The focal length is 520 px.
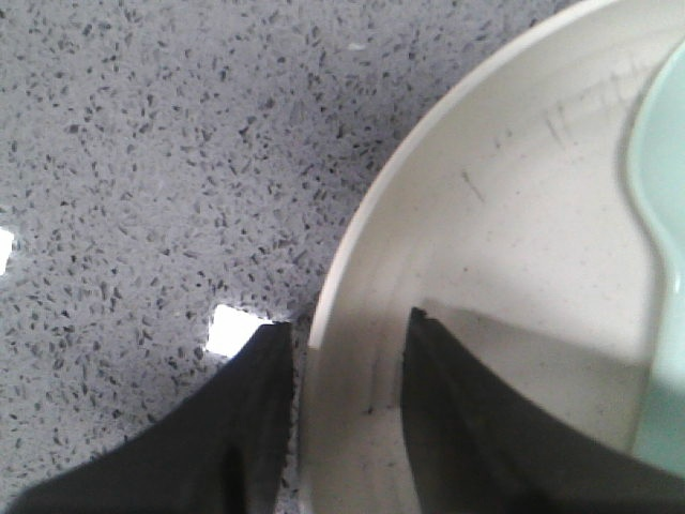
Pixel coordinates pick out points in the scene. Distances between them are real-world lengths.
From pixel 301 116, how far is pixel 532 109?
0.058m

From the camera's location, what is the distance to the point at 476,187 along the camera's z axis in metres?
0.126

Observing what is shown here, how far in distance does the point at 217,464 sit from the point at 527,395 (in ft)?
0.287

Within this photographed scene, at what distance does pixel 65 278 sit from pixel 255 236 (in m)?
0.054

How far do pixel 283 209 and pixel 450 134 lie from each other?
1.94 inches

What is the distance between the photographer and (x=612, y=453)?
6.8 centimetres

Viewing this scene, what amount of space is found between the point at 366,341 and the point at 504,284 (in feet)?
0.125

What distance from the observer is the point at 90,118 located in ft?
0.483

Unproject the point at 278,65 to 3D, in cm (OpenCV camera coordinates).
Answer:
(-1.7, -4.5, 14.2)

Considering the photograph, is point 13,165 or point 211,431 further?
point 13,165

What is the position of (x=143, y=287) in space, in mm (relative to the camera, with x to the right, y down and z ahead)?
(-54, 15, 142)

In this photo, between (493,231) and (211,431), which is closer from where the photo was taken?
(211,431)

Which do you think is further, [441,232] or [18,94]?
[18,94]

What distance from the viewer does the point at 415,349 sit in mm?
108

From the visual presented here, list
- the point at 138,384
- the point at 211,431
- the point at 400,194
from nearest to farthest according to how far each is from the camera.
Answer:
the point at 211,431 → the point at 400,194 → the point at 138,384

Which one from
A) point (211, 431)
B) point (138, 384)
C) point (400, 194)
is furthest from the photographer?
point (138, 384)

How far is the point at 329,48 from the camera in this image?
141 mm

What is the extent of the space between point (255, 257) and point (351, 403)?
0.046m

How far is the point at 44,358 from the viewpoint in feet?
0.473

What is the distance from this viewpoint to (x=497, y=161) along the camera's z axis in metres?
0.125

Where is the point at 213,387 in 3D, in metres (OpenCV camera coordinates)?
(-0.021, 0.025, 0.087)

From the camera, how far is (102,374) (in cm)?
14.2

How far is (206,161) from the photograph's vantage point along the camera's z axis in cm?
14.3
